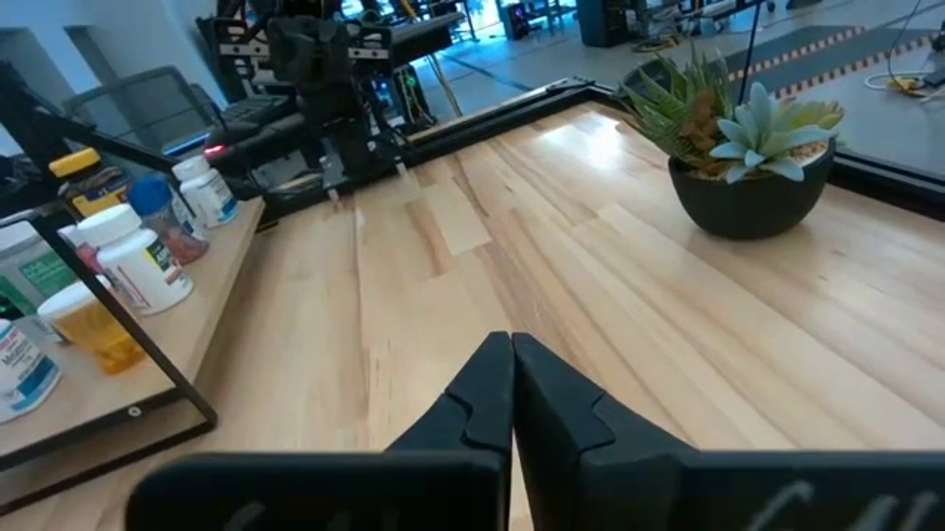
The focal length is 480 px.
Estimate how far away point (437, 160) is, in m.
0.723
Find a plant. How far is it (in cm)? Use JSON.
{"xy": [674, 111], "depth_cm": 34.4}
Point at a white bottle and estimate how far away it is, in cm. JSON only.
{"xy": [145, 273], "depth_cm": 42.3}
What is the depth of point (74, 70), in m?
3.805
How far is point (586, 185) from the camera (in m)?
0.504
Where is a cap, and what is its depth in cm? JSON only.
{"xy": [107, 226], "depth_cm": 40.1}
